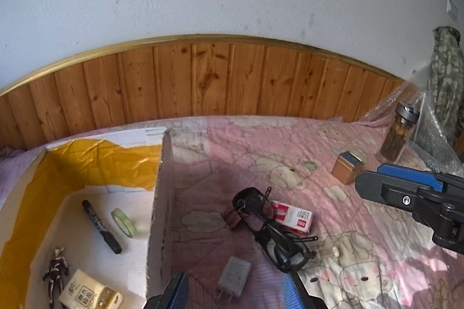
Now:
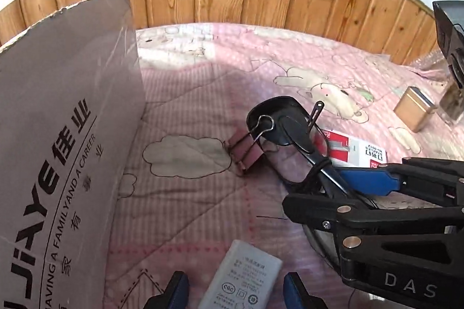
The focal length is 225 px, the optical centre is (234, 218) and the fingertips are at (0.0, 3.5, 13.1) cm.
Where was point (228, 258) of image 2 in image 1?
[228, 263]
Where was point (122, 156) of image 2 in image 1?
[170, 222]
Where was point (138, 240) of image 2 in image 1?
[186, 261]
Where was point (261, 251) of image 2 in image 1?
[242, 260]
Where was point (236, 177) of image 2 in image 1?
[229, 231]
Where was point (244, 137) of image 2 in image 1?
[231, 211]
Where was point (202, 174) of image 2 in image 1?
[212, 230]
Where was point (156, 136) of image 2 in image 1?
[185, 210]
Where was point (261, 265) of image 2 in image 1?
[243, 265]
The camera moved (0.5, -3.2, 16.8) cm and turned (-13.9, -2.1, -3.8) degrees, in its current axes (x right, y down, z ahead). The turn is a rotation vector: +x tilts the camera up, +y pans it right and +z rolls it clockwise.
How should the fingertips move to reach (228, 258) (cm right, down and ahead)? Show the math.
In image 1: (228, 263)
Lens distortion: small
Corrected for the turn = (228, 263) rotated by (13.9, 2.1, 3.8) degrees = (235, 208)
Disparity in y = 208 − 258 = -50 px
Pixels from centre = 208 − 218 = -10 px
Depth = (focal length × move down − pixels from centre × move ahead) / disparity = (225 × (-3.2) − (-10) × 16.8) / (-50) = (-720 − (-168)) / (-50) = -552 / (-50) = 11.0 cm
Right of the camera = (x − centre x) × depth / focal length = (228 − 234) × 11.0 / 225 = -0.3 cm
Down from the camera = (y − centre y) × depth / focal length = (258 − 218) × 11.0 / 225 = 2.0 cm
Offset = (right, down, depth) − fingertips = (-0.3, 2.0, 11.0) − (0.0, 3.5, 13.1) = (-0.3, -1.5, -2.1) cm
If I closed now, would that point be between the fingertips? no
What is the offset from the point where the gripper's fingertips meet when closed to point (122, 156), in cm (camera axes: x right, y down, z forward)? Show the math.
In image 1: (170, 222)
Lens distortion: too large to triangulate
Depth by eye ≈ 14.3 cm
Right of the camera ≈ -8.0 cm
Down from the camera ≈ -4.4 cm
Offset = (right, down, depth) − fingertips = (-8.0, -4.4, 14.3) − (0.0, 3.5, 13.1) = (-8.0, -7.9, 1.2) cm
If I closed now, would that point be between the fingertips? no
